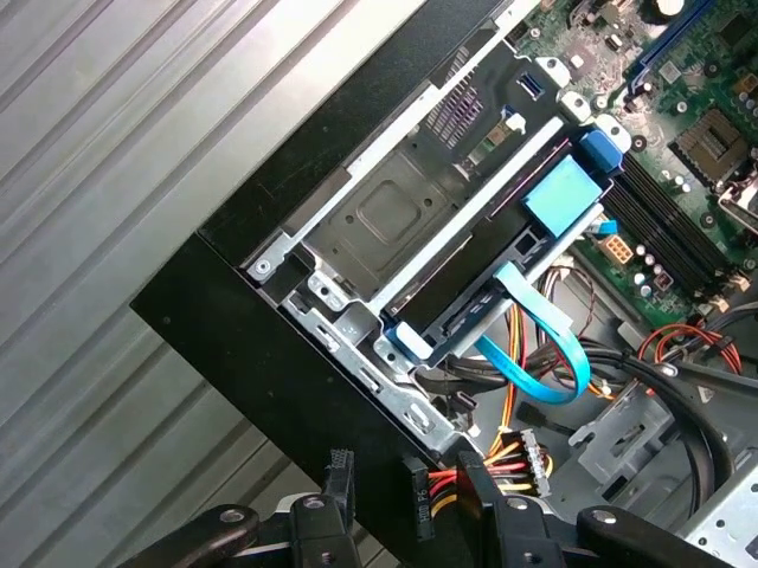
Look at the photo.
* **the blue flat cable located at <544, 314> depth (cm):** 18
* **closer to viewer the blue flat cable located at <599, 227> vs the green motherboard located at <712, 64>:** blue flat cable
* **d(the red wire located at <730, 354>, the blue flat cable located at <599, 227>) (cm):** 12
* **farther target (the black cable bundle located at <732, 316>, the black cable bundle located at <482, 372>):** black cable bundle located at <732, 316>
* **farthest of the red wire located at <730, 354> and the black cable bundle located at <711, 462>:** red wire
